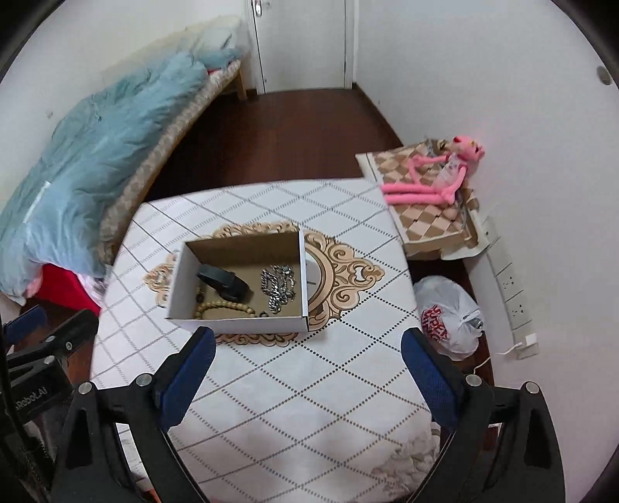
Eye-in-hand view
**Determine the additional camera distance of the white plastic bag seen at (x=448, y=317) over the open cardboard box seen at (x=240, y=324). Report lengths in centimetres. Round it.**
29

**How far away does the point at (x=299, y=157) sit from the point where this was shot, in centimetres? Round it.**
124

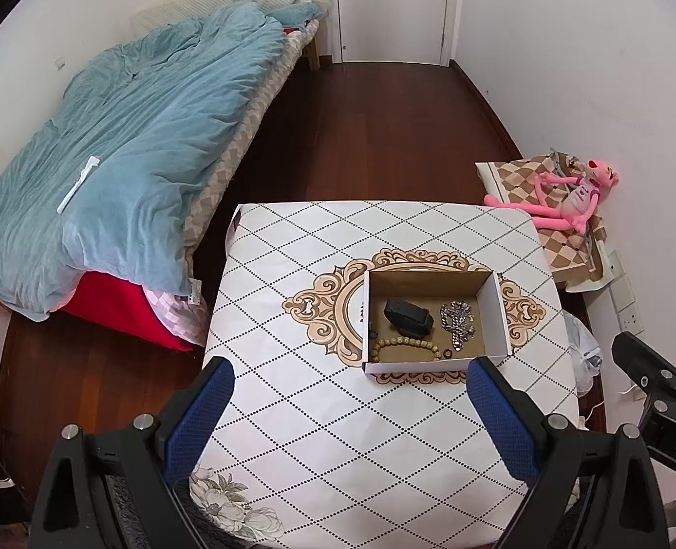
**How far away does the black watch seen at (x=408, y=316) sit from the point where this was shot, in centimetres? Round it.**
37

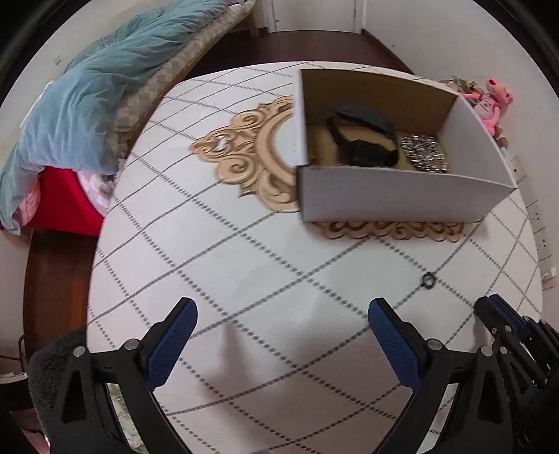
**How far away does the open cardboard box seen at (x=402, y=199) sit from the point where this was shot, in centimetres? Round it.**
12

